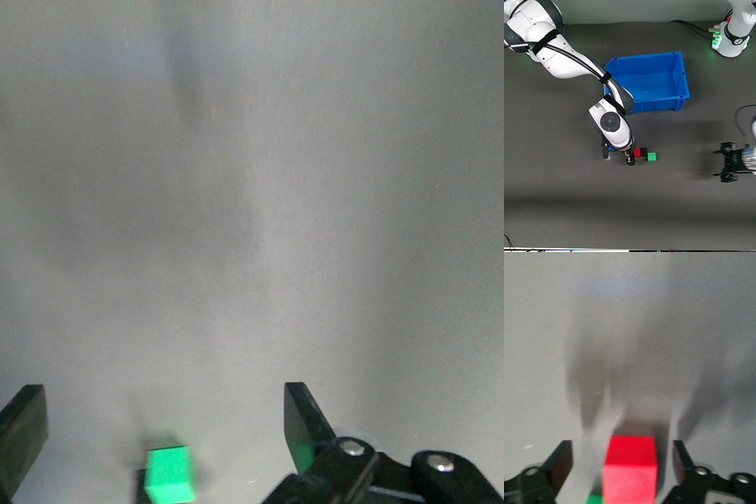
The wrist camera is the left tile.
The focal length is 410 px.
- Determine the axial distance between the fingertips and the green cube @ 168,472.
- 19.3 cm
